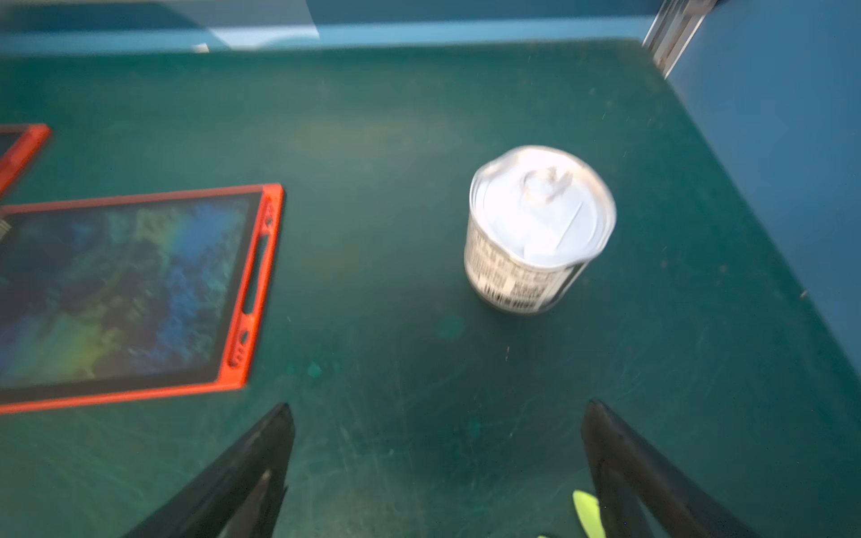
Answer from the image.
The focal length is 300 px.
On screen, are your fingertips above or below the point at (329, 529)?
In the photo, the fingertips are above the point at (329, 529).
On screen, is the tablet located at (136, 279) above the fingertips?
Yes.
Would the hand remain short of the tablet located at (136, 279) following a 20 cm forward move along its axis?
no
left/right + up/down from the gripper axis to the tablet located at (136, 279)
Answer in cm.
Aligning the claw with the tablet located at (136, 279) in gripper coordinates takes 20.9 cm left and 2.3 cm down.
